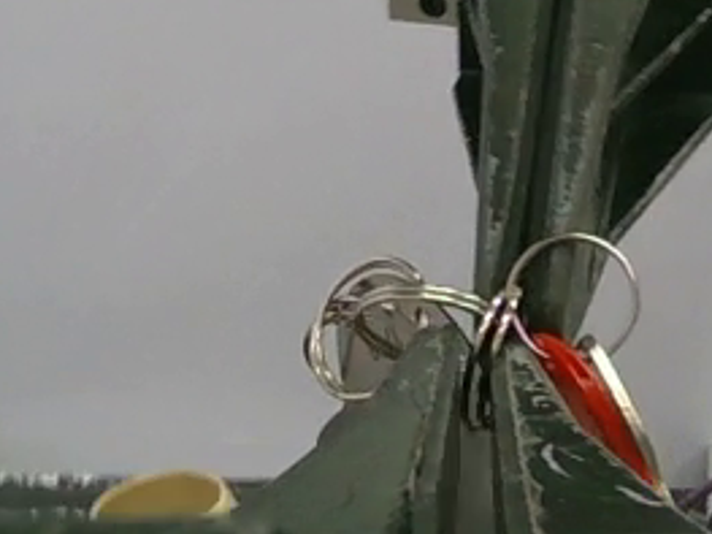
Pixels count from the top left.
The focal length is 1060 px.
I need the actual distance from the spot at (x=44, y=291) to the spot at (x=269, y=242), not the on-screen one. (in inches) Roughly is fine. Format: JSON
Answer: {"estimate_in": 9}
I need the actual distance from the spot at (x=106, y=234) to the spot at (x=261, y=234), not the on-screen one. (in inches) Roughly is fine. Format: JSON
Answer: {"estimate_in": 6}
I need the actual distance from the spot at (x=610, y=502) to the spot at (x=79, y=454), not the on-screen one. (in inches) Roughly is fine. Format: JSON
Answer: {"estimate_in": 39}
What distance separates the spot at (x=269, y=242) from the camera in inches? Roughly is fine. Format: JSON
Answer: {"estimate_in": 35}
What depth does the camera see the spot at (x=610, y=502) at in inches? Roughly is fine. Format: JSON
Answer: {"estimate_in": 3}
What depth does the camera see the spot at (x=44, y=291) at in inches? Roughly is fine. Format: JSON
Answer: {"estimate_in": 38}
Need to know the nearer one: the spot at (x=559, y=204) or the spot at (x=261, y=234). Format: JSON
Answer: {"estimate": "spot at (x=559, y=204)"}
